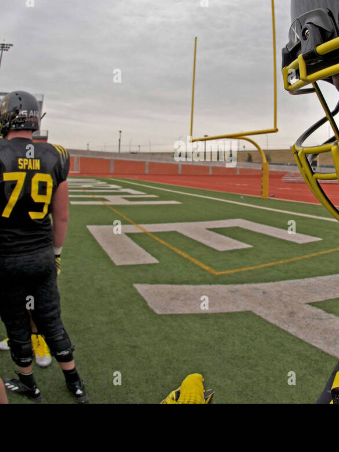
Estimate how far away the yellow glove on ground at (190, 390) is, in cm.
121.3
